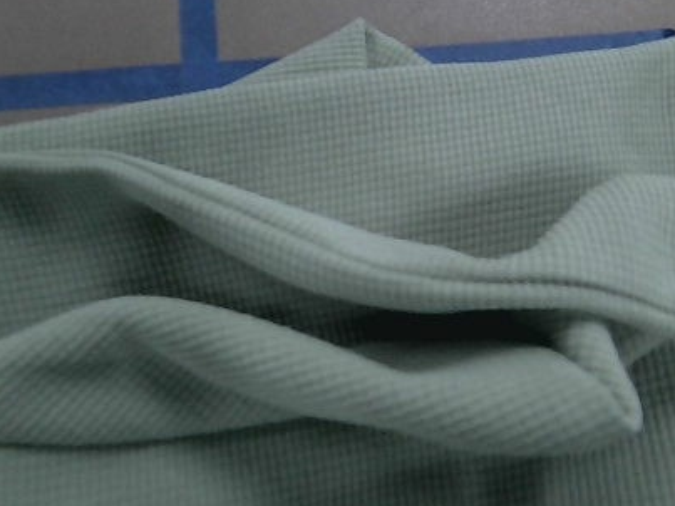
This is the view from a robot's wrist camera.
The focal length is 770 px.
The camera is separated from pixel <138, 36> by 209 mm.
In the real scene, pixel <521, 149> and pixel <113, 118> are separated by 101 mm, point to point.
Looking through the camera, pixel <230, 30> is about 209 mm away.
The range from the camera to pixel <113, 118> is 194 mm.
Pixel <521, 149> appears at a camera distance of 187 mm.
